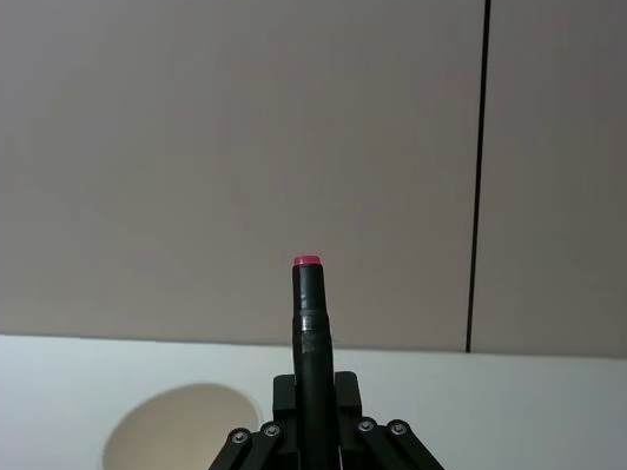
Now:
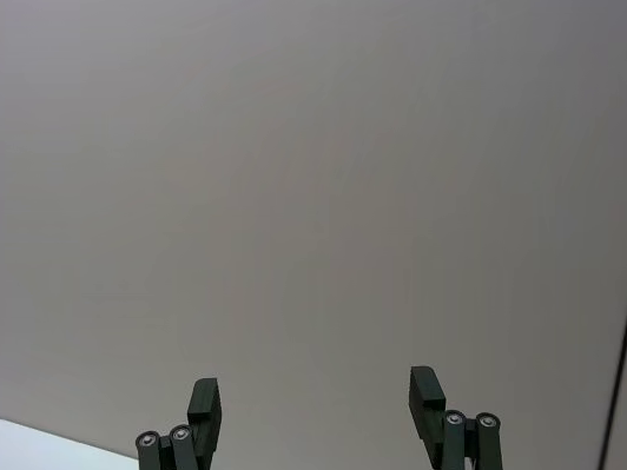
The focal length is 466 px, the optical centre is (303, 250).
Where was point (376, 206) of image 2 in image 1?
[247, 50]
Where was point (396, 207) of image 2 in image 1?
[265, 48]
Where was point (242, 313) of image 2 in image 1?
[148, 182]
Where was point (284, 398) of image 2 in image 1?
[203, 254]
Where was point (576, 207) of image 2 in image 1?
[420, 20]
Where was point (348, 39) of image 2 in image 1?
out of view
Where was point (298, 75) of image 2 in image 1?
out of view
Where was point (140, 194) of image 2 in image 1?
[20, 80]
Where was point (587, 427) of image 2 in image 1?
[454, 220]
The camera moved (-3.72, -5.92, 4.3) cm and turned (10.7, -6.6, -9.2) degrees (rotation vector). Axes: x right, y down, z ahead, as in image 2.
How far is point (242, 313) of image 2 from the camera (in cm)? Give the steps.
Match in image 1: (148, 182)
Lens distortion: small
Without the rotation = (148, 182) rotated by (-10.7, 6.6, 9.2) degrees = (213, 251)
Disparity in y = 251 - 313 = -62 px
Pixels from centre = 251 - 250 = 1 px
Depth = (focal length · move down - pixels from centre · move ahead) / disparity = (466 · (-5.92) - 1 · 4.3) / (-62) = (-2758.72 - 4.3) / (-62) = -2763.02 / (-62) = 44.6 cm
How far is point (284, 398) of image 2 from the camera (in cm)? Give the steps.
Match in image 1: (203, 254)
Lens distortion: small
Without the rotation = (203, 254) rotated by (-10.7, 6.6, 9.2) degrees = (250, 329)
Disparity in y = 329 - 398 = -69 px
Pixels from centre = 329 - 250 = 79 px
Depth = (focal length · move down - pixels from centre · move ahead) / disparity = (466 · (-5.92) - 79 · 4.3) / (-69) = (-2758.72 - 339.7) / (-69) = -3098.42 / (-69) = 44.9 cm
